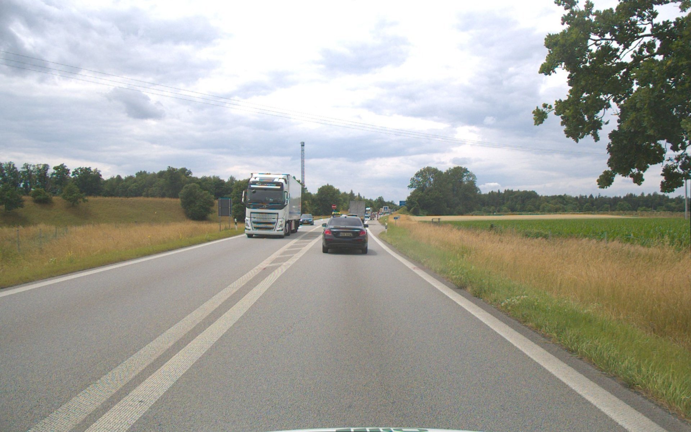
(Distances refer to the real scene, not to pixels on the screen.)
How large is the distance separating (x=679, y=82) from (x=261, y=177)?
32.2m

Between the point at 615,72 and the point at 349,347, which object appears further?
the point at 615,72

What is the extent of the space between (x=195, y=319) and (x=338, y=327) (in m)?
2.10

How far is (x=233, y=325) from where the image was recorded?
7856 millimetres

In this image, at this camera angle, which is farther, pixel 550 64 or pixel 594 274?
pixel 594 274

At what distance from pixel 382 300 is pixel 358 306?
91cm

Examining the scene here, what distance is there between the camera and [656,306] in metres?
9.41

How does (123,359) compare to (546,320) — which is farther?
(546,320)

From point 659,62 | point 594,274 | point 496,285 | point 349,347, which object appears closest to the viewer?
point 349,347

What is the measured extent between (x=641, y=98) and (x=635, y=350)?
377 centimetres

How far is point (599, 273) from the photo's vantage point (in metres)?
12.5

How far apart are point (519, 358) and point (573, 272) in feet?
25.4

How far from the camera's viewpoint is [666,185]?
9384mm

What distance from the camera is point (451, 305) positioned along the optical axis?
9761 mm

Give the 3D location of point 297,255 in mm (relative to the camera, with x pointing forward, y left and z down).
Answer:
(21237, 1981, 1477)

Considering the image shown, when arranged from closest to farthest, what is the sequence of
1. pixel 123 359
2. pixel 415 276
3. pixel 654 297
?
1. pixel 123 359
2. pixel 654 297
3. pixel 415 276

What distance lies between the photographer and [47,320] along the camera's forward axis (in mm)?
8278

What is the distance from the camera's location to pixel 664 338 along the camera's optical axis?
774 centimetres

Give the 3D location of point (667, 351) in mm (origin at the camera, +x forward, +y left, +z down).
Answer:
(6062, -3295, 1385)

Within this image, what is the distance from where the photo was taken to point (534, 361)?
616 cm

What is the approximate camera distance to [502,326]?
26.3 feet

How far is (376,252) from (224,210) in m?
32.9

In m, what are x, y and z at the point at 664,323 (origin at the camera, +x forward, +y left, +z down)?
(9.04, -4.88, 1.65)
